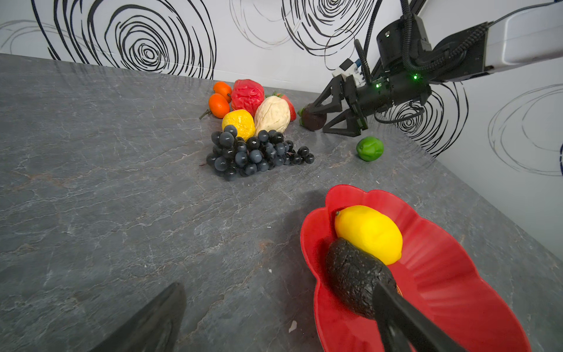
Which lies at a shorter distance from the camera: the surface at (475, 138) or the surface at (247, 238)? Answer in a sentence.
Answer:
It's the surface at (247, 238).
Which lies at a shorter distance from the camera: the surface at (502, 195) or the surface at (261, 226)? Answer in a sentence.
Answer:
It's the surface at (261, 226).
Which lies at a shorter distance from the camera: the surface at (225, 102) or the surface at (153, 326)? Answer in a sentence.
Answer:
It's the surface at (153, 326).
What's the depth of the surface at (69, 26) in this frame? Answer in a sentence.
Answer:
The surface at (69, 26) sits about 37.6 centimetres away.
